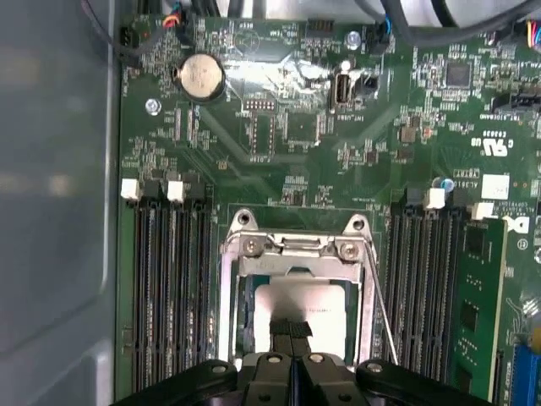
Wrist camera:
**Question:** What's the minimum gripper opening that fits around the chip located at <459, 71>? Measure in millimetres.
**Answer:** The real-world width of the chip located at <459, 71> is close to 12 millimetres.

